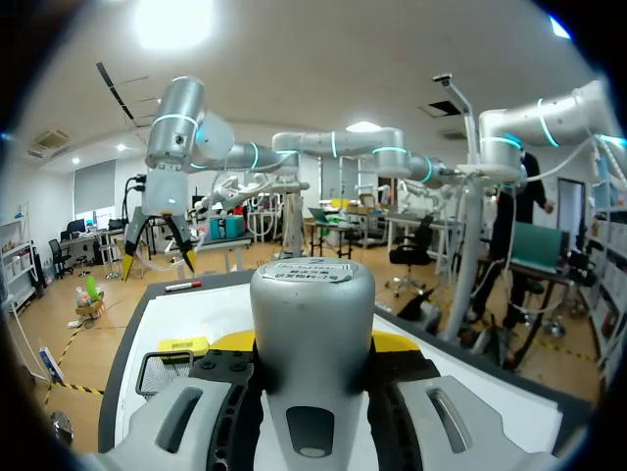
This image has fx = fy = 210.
**Question:** What's the range from the camera to the point at <144, 211>? In cm, please. Number only.
**Answer:** 24.9

**Question:** What's the range from the camera to the point at <288, 145>? In cm, please. Number only.
**Answer:** 73.3

**Question:** What's the range from the camera to the point at <283, 280>? In cm, please. Number only.
**Answer:** 7.1

**Question:** What's the range from the camera to the point at <438, 271>? In cm, please. Number only.
**Answer:** 279.9

**Question:** What's the range from the camera to the point at <361, 77>? In cm, please. Number only.
**Answer:** 195.8

**Question:** What's the range from the camera to the point at <351, 327>? In cm, please. Number only.
**Answer:** 7.0

**Question:** How far is the point at <411, 320> from me, looking through this camera? In cm, please. Number only.
**Answer:** 109.6

**Question:** Give an estimate of the distance between the point at <144, 211> and the point at <351, 327>. In cm, please. Number only.
**Answer:** 35.7

